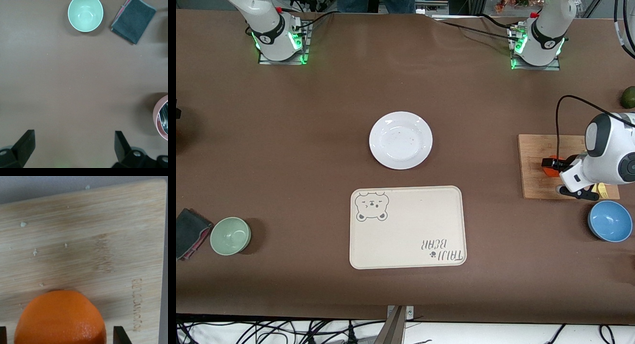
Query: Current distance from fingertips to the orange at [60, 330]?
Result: Distance is 4.0 cm.
